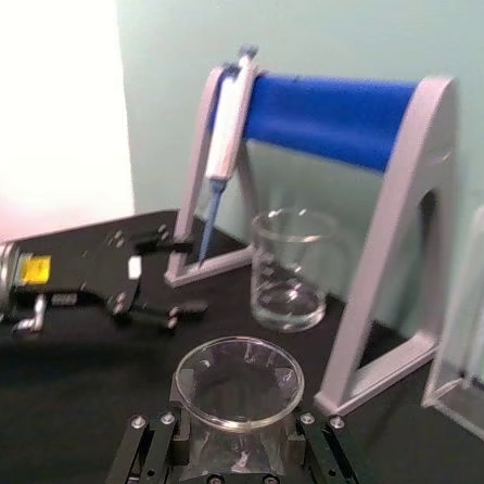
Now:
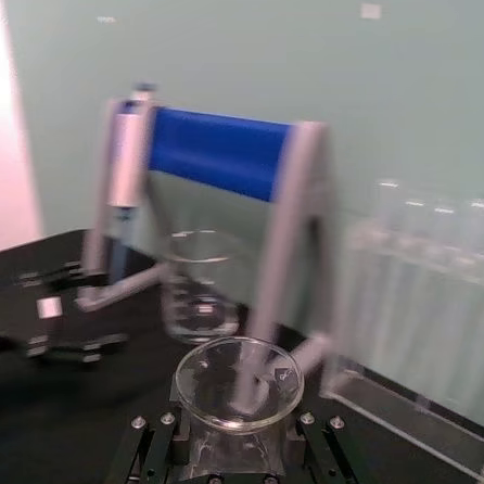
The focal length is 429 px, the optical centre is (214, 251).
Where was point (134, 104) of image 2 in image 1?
[235, 70]
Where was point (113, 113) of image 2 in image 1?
[214, 81]
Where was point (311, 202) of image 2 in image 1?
[429, 173]
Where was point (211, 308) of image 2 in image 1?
[299, 295]
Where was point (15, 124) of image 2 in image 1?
[120, 106]
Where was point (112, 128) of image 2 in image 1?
[211, 97]
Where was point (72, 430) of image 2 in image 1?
[146, 397]
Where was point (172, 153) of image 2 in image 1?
[271, 122]
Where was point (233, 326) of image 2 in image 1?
[320, 316]
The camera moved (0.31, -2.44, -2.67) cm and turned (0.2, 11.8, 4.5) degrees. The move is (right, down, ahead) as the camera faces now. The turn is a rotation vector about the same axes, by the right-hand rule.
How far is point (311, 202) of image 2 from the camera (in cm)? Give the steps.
Match in image 1: (429, 173)
Lens distortion: small
With the camera's turn undone = (429, 173) rotated by (-0.2, -11.8, -4.5) degrees = (321, 168)
Parallax in y = 168 - 202 = -34 px
Pixels from centre = 168 - 251 = -83 px
Depth = (focal length * move down - pixels from centre * move ahead) / parallax = (429 * (-2.44) - (-83) * (-2.67)) / (-34) = (-1046.76 - 221.61) / (-34) = -1268.37 / (-34) = 37.3 cm
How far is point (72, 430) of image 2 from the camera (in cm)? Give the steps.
Match in image 1: (146, 397)
Lens distortion: small
With the camera's turn undone = (146, 397) rotated by (-0.2, -11.8, -4.5) degrees = (64, 415)
Parallax in y = 415 - 430 = -15 px
Pixels from centre = 415 - 251 = 164 px
Depth = (focal length * move down - pixels from centre * move ahead) / parallax = (429 * (-2.44) - 164 * (-2.67)) / (-15) = (-1046.76 - (-437.88)) / (-15) = -608.88 / (-15) = 40.6 cm
